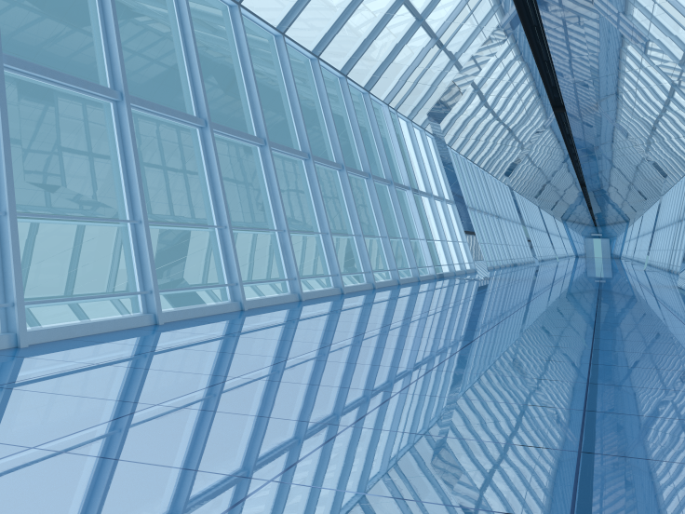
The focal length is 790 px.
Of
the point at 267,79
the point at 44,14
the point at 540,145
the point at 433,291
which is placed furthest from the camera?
the point at 44,14

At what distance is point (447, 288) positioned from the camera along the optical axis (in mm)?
16910

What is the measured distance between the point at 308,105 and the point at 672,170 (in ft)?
54.2

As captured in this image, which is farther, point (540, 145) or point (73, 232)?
point (73, 232)

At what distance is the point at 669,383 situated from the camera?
577cm

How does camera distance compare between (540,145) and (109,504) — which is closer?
(109,504)

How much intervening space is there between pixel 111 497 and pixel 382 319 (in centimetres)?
670

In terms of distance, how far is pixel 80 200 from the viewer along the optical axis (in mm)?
40121

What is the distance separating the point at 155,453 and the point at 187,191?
107 feet

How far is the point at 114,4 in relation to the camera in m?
8.41

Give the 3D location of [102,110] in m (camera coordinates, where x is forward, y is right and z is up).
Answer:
(40.15, -12.30, 7.12)

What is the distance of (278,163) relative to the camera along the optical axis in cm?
3242

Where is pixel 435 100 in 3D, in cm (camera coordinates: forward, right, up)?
(1881, 224, 358)

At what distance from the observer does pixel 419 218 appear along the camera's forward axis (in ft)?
70.9

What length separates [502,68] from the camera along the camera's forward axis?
13.2 metres

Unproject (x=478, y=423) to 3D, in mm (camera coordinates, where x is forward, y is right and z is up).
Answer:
(4293, 651, -745)

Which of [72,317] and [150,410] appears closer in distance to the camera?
[150,410]

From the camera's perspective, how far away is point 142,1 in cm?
4066

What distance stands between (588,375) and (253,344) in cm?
256

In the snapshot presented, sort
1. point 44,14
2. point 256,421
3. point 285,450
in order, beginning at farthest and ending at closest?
point 44,14 > point 256,421 > point 285,450

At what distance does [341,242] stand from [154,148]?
38.1 ft

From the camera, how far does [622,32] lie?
10.9 metres

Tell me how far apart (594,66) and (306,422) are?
10388 mm
